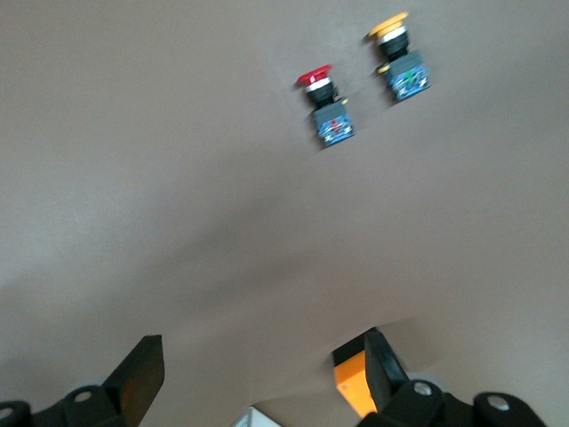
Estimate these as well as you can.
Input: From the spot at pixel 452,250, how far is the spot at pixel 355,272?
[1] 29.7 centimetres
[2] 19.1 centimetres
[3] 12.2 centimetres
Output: [3]
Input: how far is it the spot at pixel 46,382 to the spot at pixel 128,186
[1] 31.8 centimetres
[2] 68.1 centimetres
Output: [1]
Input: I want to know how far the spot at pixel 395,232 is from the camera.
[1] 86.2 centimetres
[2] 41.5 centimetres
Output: [2]
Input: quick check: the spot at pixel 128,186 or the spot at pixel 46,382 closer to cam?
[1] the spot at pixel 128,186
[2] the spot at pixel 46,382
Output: [1]
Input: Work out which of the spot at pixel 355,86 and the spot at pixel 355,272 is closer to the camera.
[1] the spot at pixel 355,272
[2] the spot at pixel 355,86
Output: [2]
